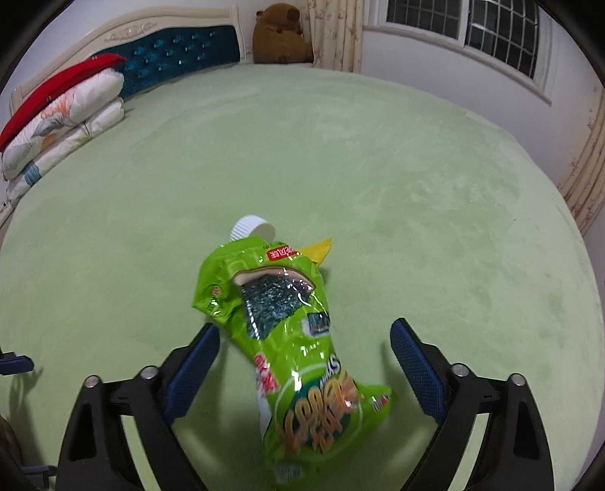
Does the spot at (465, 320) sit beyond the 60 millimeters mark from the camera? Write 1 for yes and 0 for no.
1
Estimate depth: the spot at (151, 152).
Approximately 308 millimeters
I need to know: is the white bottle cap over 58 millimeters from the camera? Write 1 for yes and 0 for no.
1
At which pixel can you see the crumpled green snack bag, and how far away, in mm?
(295, 340), 93 millimeters
